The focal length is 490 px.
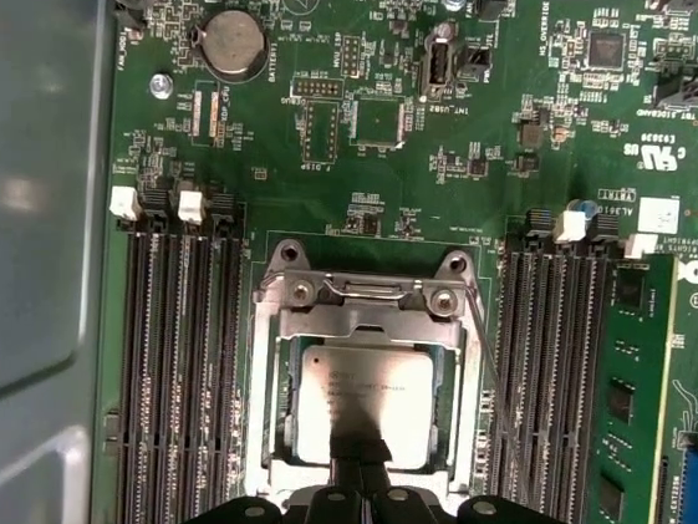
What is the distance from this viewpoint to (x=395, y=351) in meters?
0.159

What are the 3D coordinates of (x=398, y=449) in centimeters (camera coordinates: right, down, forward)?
(1.6, 6.1, 15.8)

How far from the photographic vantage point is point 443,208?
0.166 metres

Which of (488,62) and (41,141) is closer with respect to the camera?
(41,141)

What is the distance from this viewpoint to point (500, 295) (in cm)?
16.6

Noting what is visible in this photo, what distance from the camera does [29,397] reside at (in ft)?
0.424

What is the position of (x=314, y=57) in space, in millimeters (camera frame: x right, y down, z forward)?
(-12, -68, 164)

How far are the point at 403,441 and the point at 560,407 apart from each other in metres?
0.054

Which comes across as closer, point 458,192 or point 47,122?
point 47,122

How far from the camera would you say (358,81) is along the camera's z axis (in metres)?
0.164

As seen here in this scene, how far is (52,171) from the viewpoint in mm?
136

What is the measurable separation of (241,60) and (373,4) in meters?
0.048

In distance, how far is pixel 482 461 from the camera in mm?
168

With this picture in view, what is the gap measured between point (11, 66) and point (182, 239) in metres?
0.065

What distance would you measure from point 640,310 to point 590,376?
0.030 metres

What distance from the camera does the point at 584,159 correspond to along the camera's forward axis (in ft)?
0.549

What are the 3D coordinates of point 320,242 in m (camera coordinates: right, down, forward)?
(-0.010, -0.007, 0.165)

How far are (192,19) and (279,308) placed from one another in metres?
0.101

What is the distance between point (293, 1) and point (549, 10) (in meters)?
0.085

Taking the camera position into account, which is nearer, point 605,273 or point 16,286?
point 16,286

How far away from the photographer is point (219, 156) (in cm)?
16.3
